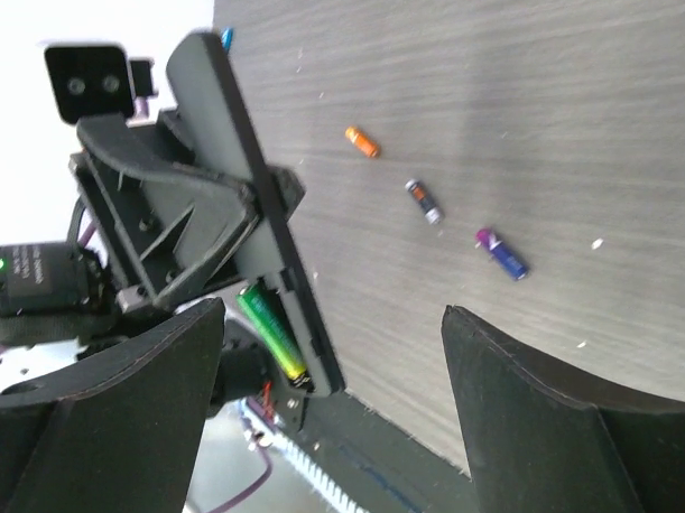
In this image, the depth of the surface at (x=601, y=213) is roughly 25.6cm.
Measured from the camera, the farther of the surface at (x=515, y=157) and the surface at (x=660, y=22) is the surface at (x=515, y=157).
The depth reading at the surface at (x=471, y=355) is 11.8cm.
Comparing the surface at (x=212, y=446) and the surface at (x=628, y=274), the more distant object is the surface at (x=212, y=446).
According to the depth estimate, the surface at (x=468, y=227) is 32.4cm from the camera.
